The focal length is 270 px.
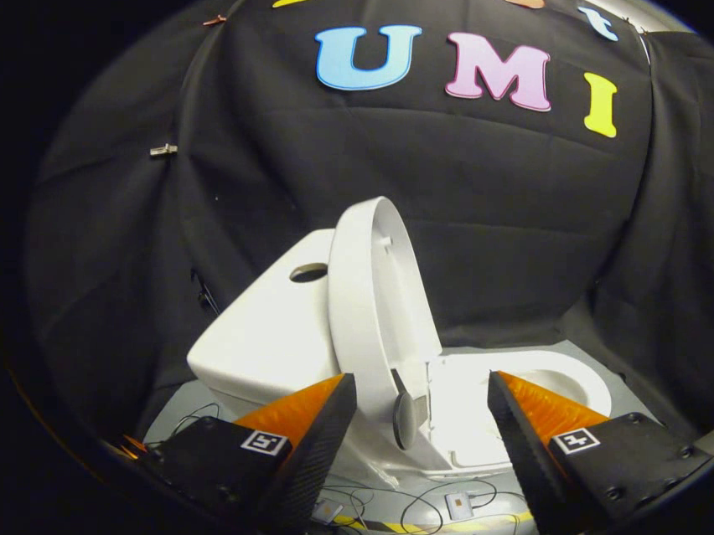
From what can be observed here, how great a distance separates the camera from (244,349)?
19.0cm

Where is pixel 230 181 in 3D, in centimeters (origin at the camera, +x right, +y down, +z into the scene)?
(-45.3, -32.7, 83.4)

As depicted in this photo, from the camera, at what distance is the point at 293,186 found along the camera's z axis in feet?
2.647

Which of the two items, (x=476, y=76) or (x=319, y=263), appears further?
(x=476, y=76)

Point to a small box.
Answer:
(459, 505)

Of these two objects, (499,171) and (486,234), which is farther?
(486,234)

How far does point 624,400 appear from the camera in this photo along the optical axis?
553mm

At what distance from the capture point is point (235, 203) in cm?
87.2

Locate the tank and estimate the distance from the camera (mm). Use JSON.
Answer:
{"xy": [264, 335], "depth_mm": 205}

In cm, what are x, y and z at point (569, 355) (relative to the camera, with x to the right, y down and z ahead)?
(88.2, 45.3, 86.0)

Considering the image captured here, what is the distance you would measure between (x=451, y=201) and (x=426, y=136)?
0.240m

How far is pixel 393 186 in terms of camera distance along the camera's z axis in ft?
2.523

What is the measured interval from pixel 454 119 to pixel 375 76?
0.284 m

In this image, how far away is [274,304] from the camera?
0.244m

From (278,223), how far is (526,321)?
1.091 meters

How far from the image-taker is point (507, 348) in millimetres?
990

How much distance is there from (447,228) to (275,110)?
708 millimetres

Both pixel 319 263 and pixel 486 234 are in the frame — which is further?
pixel 486 234

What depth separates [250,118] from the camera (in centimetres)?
72.0
